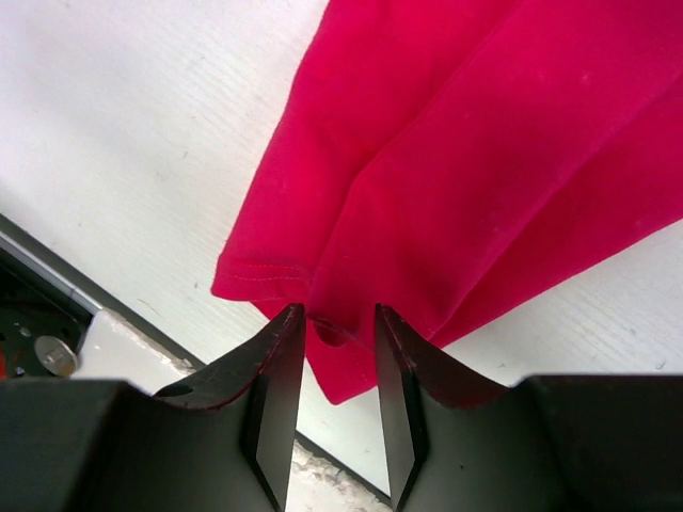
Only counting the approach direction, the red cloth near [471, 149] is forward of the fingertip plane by 4.1 centimeters.
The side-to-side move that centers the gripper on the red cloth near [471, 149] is 4.6 centimeters right.
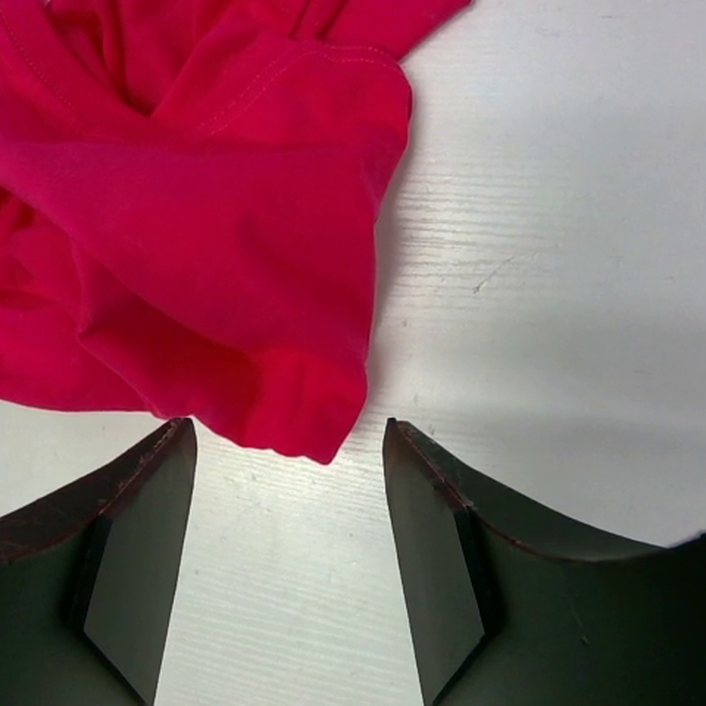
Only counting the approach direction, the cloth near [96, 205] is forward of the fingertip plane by 9.2 centimeters.
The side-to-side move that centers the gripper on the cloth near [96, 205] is 6.9 centimeters left.
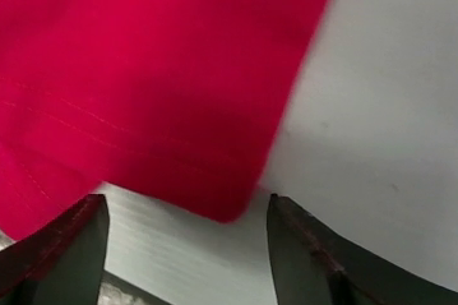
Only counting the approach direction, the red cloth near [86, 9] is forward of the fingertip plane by 3.5 centimeters.
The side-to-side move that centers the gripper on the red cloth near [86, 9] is 2.8 centimeters left.
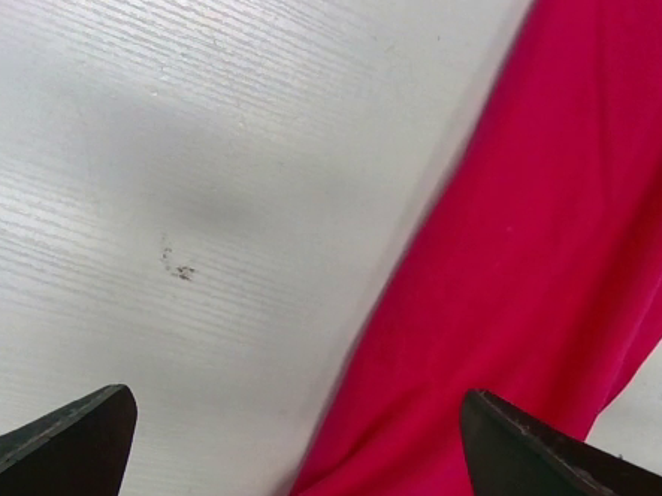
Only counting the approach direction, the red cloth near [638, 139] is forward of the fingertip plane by 16.3 centimeters.
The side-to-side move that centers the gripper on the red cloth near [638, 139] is 15.6 centimeters right.
